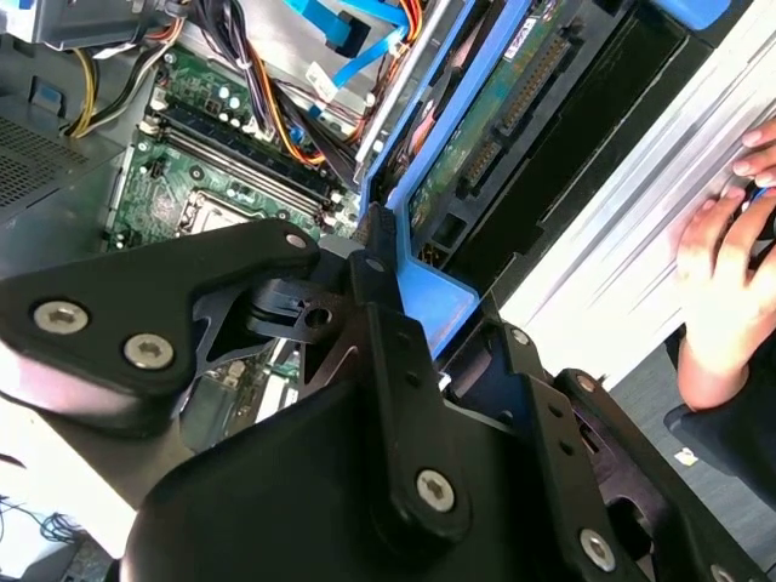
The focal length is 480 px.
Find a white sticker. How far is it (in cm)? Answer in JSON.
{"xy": [317, 75], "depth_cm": 30.9}
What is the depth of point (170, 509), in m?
0.06
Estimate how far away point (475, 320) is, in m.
0.14
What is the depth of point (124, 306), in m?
0.07
